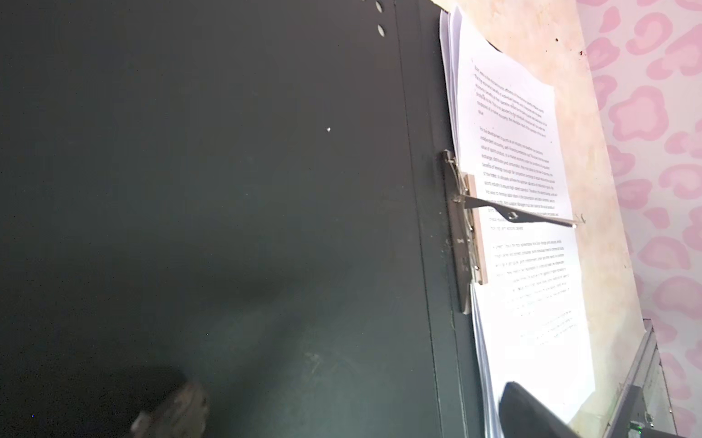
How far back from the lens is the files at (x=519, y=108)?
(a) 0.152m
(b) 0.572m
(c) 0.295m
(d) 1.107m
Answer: c
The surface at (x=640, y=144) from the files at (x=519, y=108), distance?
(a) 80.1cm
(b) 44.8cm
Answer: b
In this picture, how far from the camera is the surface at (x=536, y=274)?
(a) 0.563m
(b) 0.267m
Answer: b
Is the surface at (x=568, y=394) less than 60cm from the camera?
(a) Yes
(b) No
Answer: a
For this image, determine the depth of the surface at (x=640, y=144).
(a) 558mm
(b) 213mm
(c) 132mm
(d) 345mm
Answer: a
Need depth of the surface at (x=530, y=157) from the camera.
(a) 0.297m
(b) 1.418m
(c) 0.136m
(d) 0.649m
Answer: a
